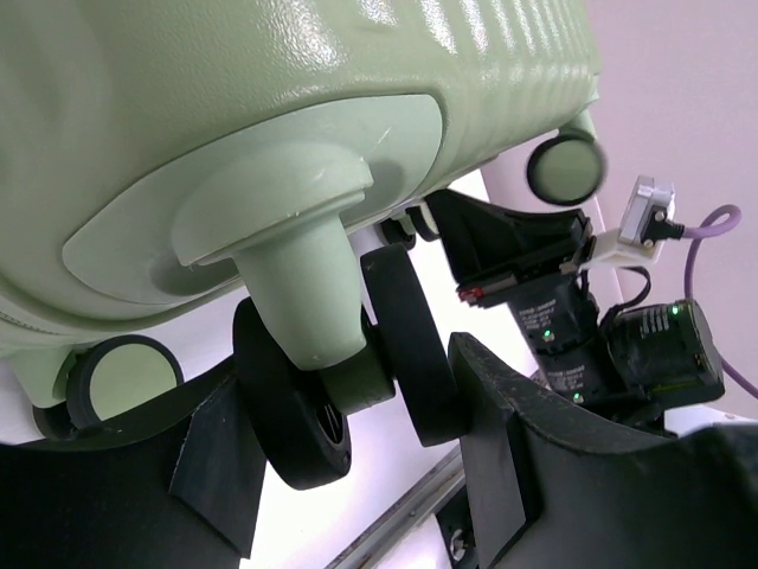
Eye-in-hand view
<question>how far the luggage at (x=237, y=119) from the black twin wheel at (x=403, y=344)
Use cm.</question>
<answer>6.2 cm</answer>
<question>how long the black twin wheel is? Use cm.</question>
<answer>5.2 cm</answer>
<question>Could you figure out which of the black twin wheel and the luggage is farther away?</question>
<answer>the black twin wheel</answer>
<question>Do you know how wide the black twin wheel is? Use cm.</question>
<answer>1.4 cm</answer>
